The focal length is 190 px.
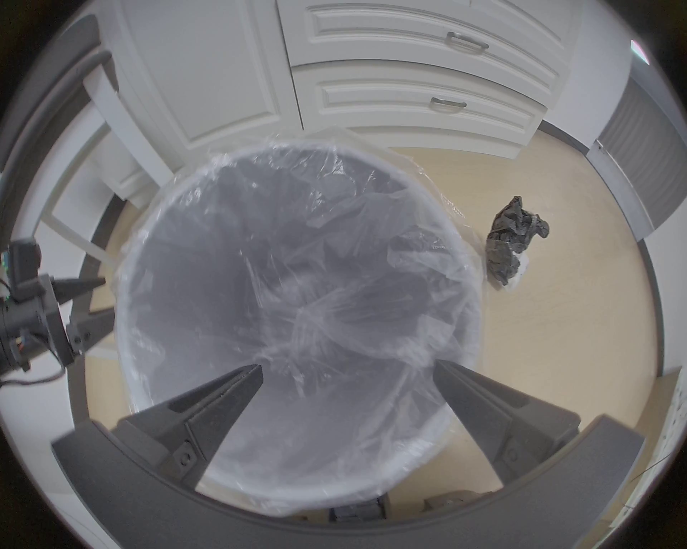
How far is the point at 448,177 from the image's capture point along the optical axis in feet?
1.478

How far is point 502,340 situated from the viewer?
288 millimetres

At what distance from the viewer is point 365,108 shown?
0.374 meters

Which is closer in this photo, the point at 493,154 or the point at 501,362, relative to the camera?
the point at 501,362

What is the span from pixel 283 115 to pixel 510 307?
701 mm

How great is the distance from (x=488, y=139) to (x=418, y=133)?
26.9 centimetres

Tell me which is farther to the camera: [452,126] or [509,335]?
[452,126]

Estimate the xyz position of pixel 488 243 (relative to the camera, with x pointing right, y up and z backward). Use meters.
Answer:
(0.270, 0.060, -0.288)

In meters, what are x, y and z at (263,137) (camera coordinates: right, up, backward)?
(-0.222, 0.386, -0.418)

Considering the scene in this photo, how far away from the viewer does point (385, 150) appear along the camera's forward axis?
0.498 m

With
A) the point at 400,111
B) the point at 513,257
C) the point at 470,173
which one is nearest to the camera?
the point at 513,257

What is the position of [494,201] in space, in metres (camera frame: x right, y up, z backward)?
(0.433, 0.210, -0.416)

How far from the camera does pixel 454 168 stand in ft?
1.526

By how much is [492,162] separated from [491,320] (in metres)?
0.574

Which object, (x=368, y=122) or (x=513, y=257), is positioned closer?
(x=513, y=257)

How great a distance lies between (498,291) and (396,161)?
17.13 inches

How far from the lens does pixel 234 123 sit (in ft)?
1.177

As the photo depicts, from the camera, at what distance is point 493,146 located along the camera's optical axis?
18.05 inches

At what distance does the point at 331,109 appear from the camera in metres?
0.371

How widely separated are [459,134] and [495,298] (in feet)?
1.691

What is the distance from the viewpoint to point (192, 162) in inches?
16.57

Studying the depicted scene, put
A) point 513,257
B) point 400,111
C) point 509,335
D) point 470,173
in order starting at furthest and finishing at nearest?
point 470,173 → point 400,111 → point 509,335 → point 513,257

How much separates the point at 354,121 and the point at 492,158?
1.727ft
